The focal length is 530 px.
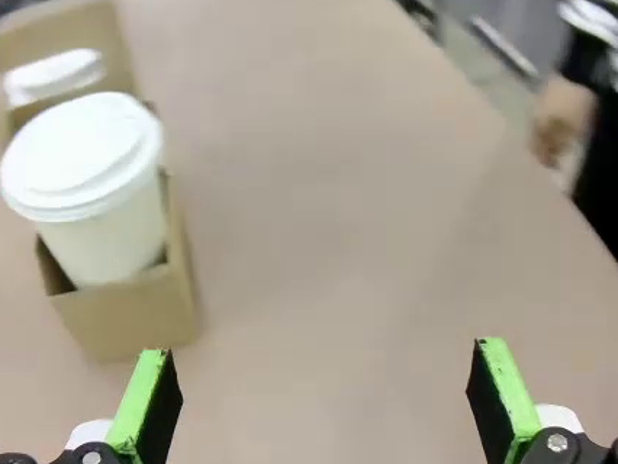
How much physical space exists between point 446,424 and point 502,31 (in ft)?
7.62

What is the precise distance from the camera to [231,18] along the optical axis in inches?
27.08

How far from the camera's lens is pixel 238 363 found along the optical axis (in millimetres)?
366

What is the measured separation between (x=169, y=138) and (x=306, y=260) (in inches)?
8.18

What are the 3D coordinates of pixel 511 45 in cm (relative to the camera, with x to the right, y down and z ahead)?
(91.7, -83.4, 216.5)

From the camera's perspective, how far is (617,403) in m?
0.34

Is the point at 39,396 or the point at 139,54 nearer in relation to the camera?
the point at 39,396

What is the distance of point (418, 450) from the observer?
0.32m

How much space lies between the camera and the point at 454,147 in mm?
512

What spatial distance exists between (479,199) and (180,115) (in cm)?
31.8

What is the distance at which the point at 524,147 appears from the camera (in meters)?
0.51

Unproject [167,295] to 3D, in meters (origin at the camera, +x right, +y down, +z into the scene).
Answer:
(-0.091, 0.041, 0.330)

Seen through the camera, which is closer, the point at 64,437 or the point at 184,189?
the point at 64,437

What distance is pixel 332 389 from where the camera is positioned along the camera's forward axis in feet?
1.16

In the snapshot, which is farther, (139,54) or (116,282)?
(139,54)

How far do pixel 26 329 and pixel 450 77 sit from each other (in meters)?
0.52

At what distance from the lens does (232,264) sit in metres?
0.42
